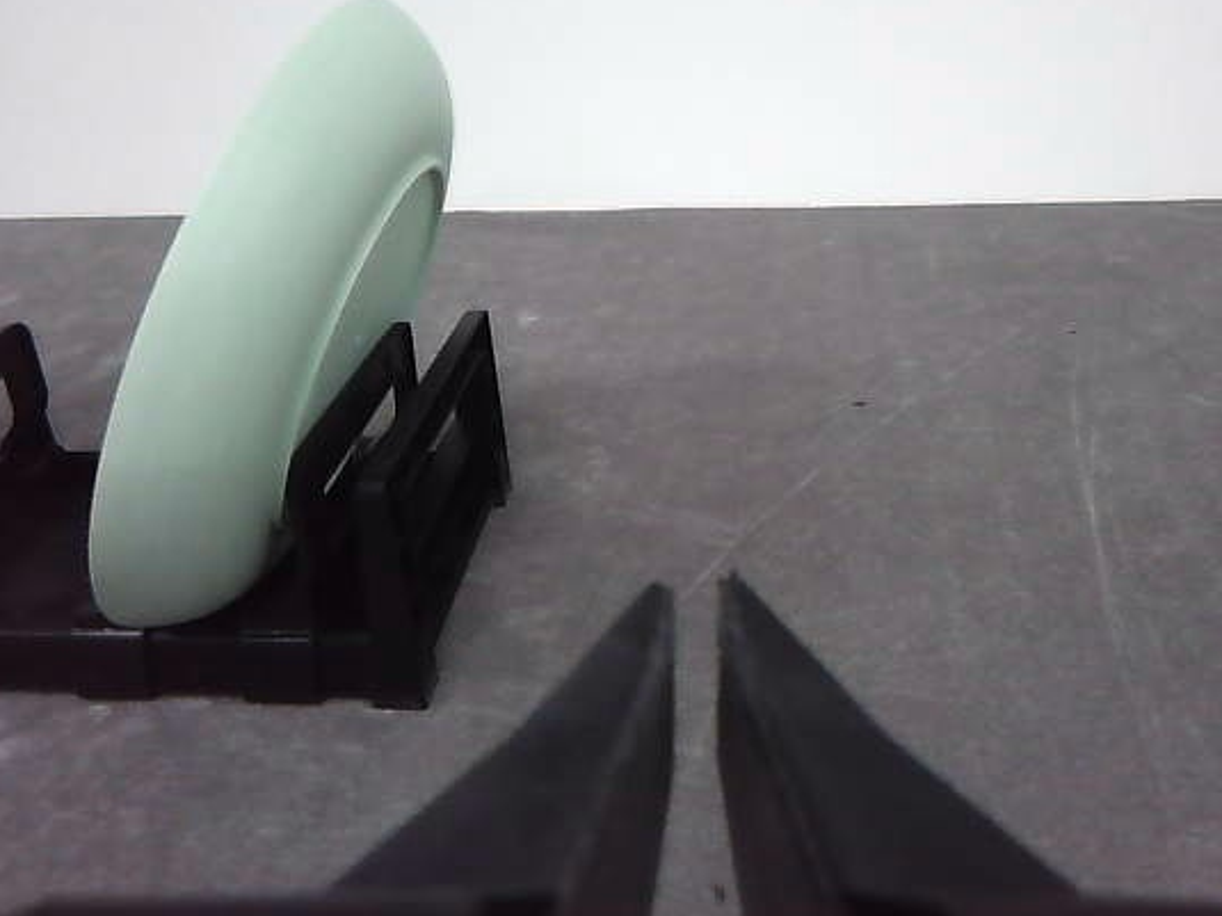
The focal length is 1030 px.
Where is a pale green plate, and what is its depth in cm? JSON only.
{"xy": [300, 252], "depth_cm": 24.4}
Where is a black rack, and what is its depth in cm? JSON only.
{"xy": [387, 510], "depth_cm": 28.1}
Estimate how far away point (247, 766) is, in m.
0.290
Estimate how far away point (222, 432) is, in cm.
24.1
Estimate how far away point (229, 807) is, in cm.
27.7
